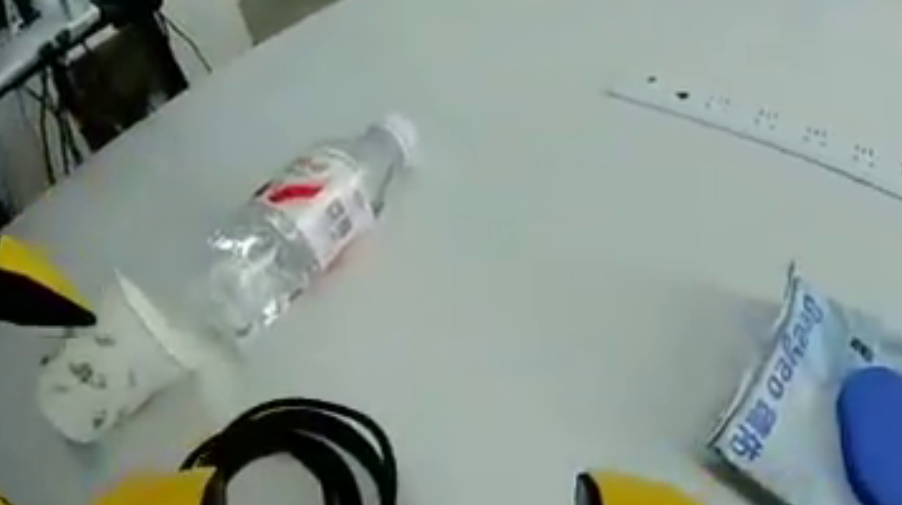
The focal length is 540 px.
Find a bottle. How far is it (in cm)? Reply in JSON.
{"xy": [319, 205], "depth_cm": 28.9}
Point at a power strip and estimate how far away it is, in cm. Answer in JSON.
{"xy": [660, 92], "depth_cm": 37.1}
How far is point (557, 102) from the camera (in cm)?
39.2
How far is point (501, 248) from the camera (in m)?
0.297
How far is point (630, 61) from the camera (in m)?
0.415
